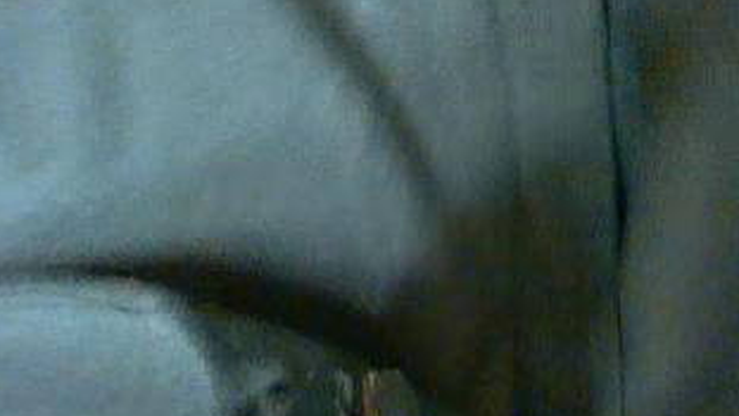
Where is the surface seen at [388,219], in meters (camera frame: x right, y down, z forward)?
(0.004, 0.002, 0.158)

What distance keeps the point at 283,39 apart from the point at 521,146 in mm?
51

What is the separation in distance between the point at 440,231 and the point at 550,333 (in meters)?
0.028

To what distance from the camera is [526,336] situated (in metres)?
0.154

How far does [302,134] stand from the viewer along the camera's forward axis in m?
0.156

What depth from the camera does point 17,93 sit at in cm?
16.7

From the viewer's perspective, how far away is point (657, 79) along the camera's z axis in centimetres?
13.7

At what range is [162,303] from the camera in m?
0.178

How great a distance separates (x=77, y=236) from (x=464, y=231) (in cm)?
8.9

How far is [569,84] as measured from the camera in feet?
0.462

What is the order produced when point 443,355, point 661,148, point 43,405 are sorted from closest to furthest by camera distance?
1. point 661,148
2. point 443,355
3. point 43,405

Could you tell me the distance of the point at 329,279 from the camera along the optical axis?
16.6cm

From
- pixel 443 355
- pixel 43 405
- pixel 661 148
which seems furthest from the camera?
pixel 43 405

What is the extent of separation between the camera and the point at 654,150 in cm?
14.0

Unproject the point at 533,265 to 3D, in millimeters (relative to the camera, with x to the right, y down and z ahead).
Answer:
(32, 11, 151)

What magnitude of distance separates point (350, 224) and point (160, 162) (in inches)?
1.72

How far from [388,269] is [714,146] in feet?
0.218

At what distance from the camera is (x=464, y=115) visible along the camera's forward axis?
0.487ft

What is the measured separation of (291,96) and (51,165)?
0.060 metres

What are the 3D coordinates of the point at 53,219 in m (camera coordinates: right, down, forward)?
(-0.073, 0.003, 0.177)

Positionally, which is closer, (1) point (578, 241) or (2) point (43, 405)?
(1) point (578, 241)

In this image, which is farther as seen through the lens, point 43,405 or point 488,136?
point 43,405
